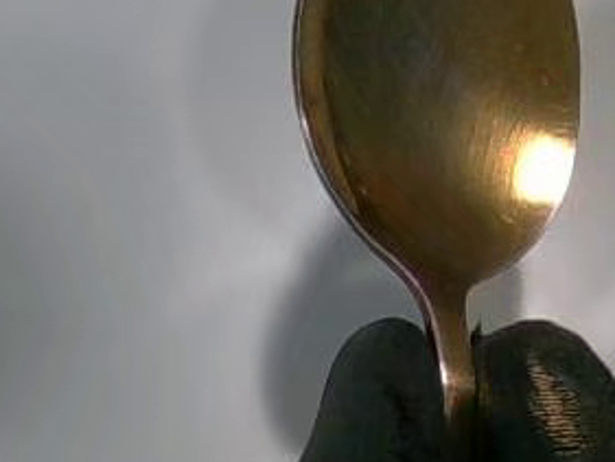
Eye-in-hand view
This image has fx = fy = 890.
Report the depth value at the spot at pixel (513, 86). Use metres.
About 0.115 m
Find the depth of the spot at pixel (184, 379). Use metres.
About 0.160 m
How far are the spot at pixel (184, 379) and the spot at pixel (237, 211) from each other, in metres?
About 0.033 m
